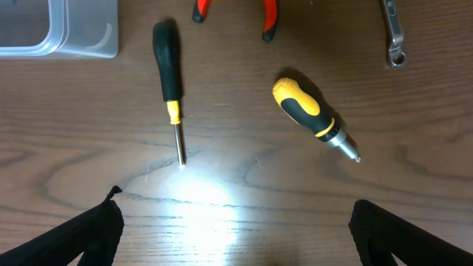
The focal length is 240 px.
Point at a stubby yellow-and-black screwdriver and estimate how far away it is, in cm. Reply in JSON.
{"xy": [299, 106], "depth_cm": 22.0}
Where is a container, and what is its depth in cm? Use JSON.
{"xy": [52, 29], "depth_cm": 15.5}
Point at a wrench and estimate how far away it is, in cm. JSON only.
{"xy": [396, 55], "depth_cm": 23.3}
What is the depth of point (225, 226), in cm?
27.5
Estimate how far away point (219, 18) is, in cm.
24.1
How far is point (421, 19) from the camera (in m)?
0.23
